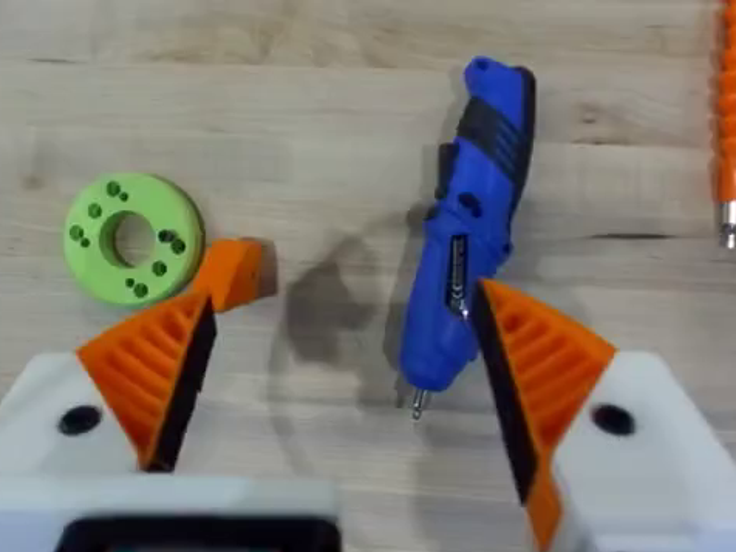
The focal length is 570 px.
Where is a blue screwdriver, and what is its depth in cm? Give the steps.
Position in the image: (486, 156)
Endpoints: (436, 391), (503, 64)
Size in the image = √((503 − 436)² + (391 − 64)²) = 334 px
Actual size ≈ 19.8 cm
Depth = focal length × actual size / size in the image = 570 × 19.8 / 334 = 33.8 cm
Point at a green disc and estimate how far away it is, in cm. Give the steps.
Position in the image: (122, 194)
Endpoints: (64, 239), (203, 239)
Size in the image = 203 − 64 = 139 px
Actual size ≈ 9.2 cm
Depth = focal length × actual size / size in the image = 570 × 9.2 / 139 = 37.7 cm
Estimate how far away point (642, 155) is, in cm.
36.2
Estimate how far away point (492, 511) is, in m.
0.38
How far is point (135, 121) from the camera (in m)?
0.39
